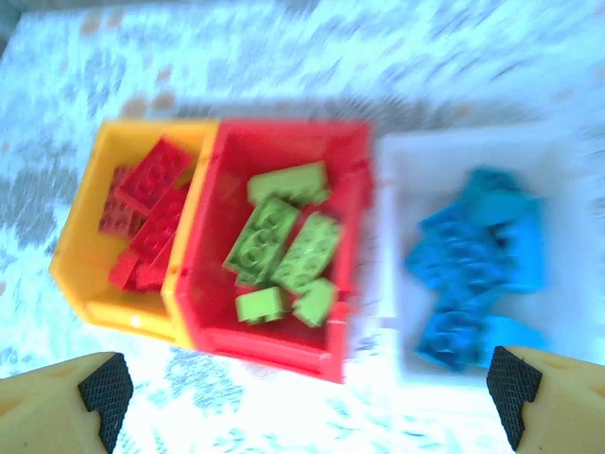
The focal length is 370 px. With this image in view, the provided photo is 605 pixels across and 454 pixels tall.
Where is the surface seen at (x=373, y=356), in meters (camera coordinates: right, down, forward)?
(0.053, 0.099, 0.283)

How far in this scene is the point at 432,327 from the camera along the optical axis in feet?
0.85

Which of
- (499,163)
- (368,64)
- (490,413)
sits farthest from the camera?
(368,64)

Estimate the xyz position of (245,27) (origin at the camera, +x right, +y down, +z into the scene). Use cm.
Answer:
(-6.9, -23.0, 42.5)

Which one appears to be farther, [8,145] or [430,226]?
[8,145]

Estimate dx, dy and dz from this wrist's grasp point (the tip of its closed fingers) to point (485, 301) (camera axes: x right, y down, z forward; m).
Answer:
(0.112, 0.011, 0.138)

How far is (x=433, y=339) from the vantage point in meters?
0.25

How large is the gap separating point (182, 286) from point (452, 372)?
0.19 m

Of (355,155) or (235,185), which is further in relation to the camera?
(235,185)

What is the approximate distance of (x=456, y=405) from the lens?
0.23 metres

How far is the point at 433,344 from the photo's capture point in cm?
25.2

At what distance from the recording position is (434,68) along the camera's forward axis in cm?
34.4

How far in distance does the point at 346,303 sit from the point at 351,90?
227 mm

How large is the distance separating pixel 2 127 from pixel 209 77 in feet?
1.01

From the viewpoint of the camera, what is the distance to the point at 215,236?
28.3cm

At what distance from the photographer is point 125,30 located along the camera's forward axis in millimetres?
482

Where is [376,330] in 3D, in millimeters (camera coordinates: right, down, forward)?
(56, 81, 288)

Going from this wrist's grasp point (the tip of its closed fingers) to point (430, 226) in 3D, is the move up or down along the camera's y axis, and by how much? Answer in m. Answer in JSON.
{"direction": "up", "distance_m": 0.036}

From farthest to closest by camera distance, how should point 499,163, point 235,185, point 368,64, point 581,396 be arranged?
point 368,64, point 235,185, point 499,163, point 581,396

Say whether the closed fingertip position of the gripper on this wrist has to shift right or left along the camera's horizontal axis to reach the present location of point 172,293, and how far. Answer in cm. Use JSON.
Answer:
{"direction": "left", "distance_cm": 9.4}

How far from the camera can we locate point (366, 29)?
37.8 centimetres

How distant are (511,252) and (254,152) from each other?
208mm

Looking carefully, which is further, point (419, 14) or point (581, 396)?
point (419, 14)

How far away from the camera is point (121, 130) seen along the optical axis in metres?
0.32

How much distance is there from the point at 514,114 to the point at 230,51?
30.4cm

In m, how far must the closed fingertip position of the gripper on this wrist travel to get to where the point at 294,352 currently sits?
0.17

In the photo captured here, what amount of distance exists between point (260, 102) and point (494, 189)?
0.25 metres
